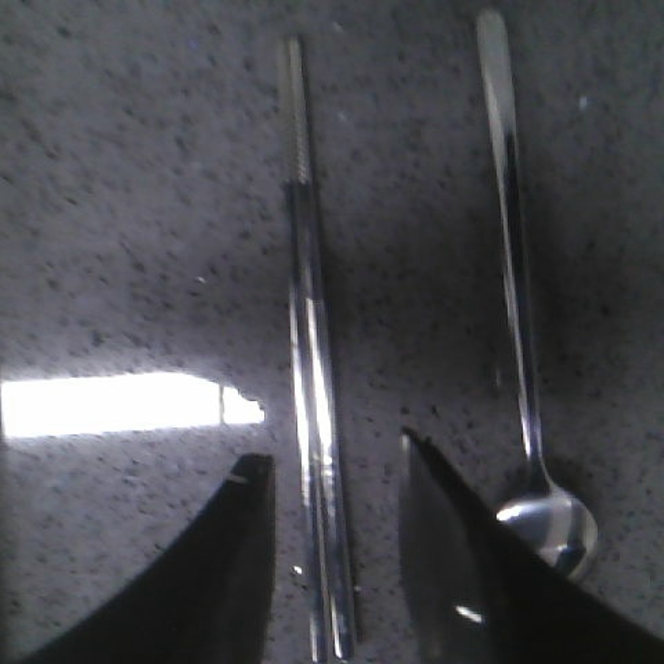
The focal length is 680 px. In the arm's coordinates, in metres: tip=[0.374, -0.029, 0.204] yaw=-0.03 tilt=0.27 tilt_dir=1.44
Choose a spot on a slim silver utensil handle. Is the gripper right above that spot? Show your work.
Slim silver utensil handle: at (329, 584)
Spot straight below the gripper: (333, 397)
Offset right in the picture ≈ -0.002 m
Offset up in the picture ≈ -0.059 m
Picture right, in the arm's axes = (cos(yaw), sin(yaw)) = (cos(-0.03), sin(-0.03)) = (1.000, -0.030)
Picture up, in the arm's axes = (-sin(yaw), cos(yaw)) = (0.030, 1.000)
Move = offset right × picture right + offset up × picture up = -0.002 × (1.000, -0.030) + (-0.059) × (0.030, 1.000) = (-0.004, -0.059) m
Goal = tip + move = (0.374, -0.029) + (-0.004, -0.059) = (0.370, -0.088) m
Distance to move = √((-0.004)² + (-0.059)²) = 0.059 m
Lined up (within 0.02 m)? 0.059 ≥ 0.02, so no
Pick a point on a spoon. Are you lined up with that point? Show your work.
Spoon: at (545, 515)
Spot straight below the gripper: (333, 397)
Offset right in the picture ≈ 0.065 m
Offset up in the picture ≈ -0.039 m
Picture right, in the arm's axes = (cos(yaw), sin(yaw)) = (cos(-0.03), sin(-0.03)) = (1.000, -0.030)
Picture up, in the arm's axes = (-sin(yaw), cos(yaw)) = (0.030, 1.000)
Move = offset right × picture right + offset up × picture up = 0.065 × (1.000, -0.030) + (-0.039) × (0.030, 1.000) = (0.064, -0.041) m
Goal = tip + move = (0.374, -0.029) + (0.064, -0.041) = (0.438, -0.070) m
Distance to move = √(0.064² + (-0.041)²) = 0.076 m
Lined up (within 0.02 m)? 0.076 ≥ 0.02, so no
